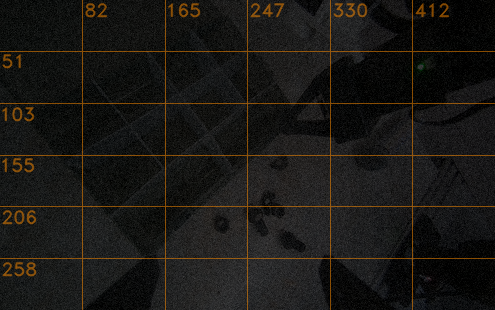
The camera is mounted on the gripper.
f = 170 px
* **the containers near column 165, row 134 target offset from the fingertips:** left by 4 in, up by 0 in, forward by 8 in
